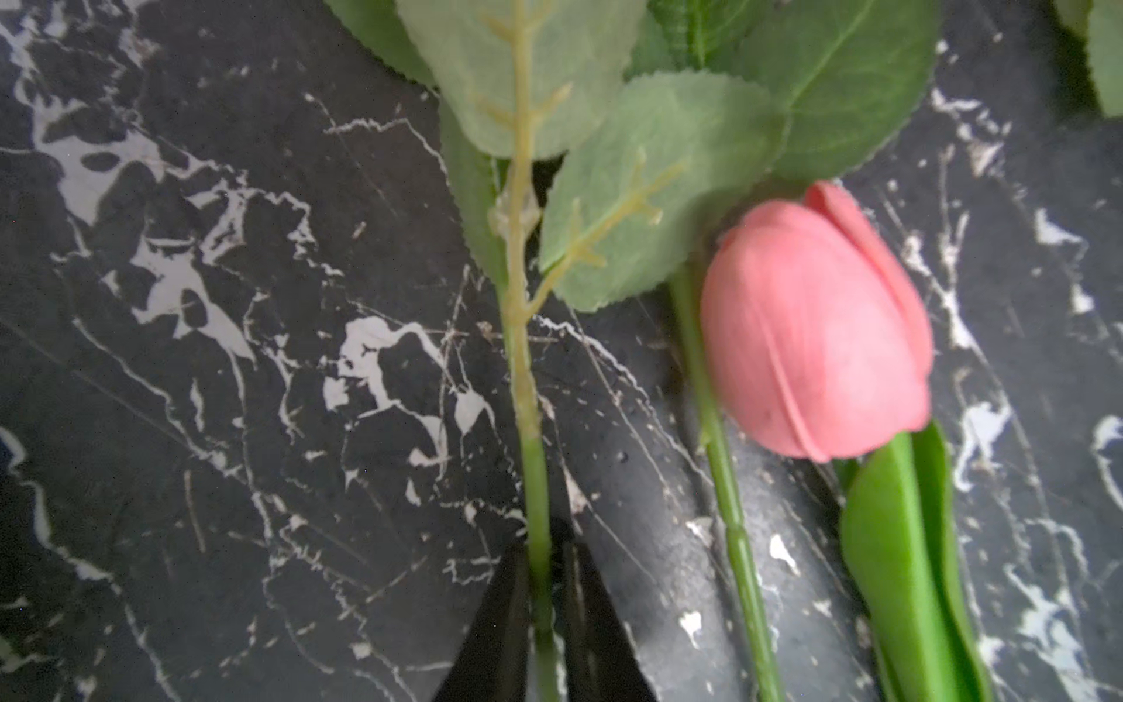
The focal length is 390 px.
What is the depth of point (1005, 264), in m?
0.093
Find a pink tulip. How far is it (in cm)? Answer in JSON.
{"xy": [816, 330], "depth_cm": 6.3}
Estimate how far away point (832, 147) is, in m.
0.077
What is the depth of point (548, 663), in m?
0.095
